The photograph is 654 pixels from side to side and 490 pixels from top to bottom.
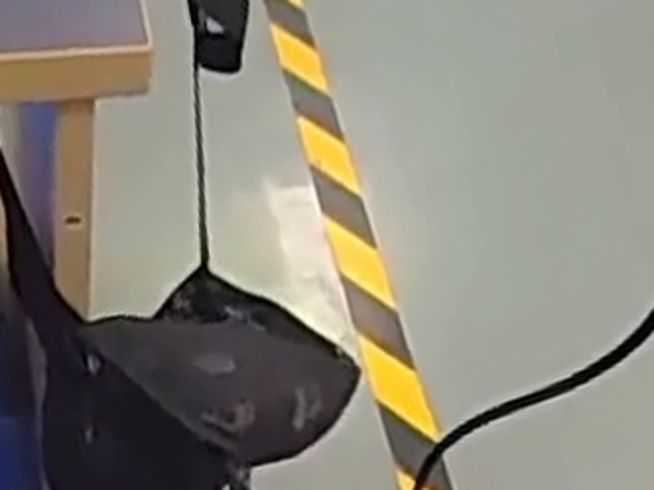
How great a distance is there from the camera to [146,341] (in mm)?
729

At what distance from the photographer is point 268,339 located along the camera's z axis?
0.777 meters

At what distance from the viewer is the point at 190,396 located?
2.378ft

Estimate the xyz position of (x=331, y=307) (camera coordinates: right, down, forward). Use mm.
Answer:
(2, 61, 1495)

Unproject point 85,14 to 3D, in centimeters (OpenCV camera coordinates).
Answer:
(-9.9, -9.4, 60.3)

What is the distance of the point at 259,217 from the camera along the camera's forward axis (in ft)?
5.074

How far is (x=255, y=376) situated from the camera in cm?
75.7

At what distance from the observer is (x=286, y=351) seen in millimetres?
778

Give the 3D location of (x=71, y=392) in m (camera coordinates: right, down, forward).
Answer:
(-0.116, 0.067, 0.677)

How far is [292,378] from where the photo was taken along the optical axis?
76.5 centimetres

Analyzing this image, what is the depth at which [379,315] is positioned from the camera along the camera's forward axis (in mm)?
1493

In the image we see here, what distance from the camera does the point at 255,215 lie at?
1546 millimetres
